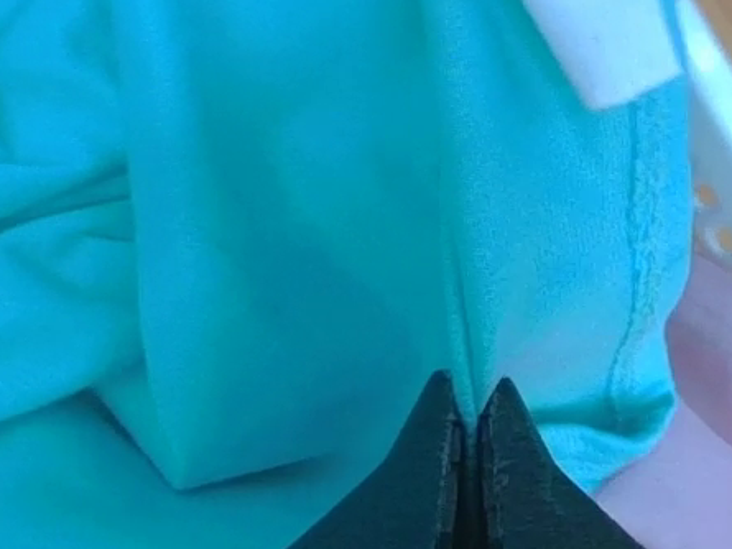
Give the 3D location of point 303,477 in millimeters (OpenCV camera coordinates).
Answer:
(-11, 37, 197)

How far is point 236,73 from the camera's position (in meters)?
0.187

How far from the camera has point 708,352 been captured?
0.700ft

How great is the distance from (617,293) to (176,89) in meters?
0.083

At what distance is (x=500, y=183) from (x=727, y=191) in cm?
8.6

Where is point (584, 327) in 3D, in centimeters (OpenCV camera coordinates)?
(3.2, 0.8, 15.5)

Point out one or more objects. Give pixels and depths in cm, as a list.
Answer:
- soft mint-teal cloth t-shirt (28, 110): 19.7 cm

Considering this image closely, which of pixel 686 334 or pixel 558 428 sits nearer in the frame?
pixel 558 428

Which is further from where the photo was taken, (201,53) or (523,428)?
(201,53)

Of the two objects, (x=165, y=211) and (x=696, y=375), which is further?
(x=696, y=375)

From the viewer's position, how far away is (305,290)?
0.617 ft

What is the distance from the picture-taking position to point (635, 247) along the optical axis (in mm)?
155

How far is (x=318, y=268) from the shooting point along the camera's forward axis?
18.7cm

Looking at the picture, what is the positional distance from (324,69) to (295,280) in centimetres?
3.7

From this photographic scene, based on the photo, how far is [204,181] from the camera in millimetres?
187

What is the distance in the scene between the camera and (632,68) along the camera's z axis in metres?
0.146

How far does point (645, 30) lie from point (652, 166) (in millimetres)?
20

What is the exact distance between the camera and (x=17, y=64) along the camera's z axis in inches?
7.76
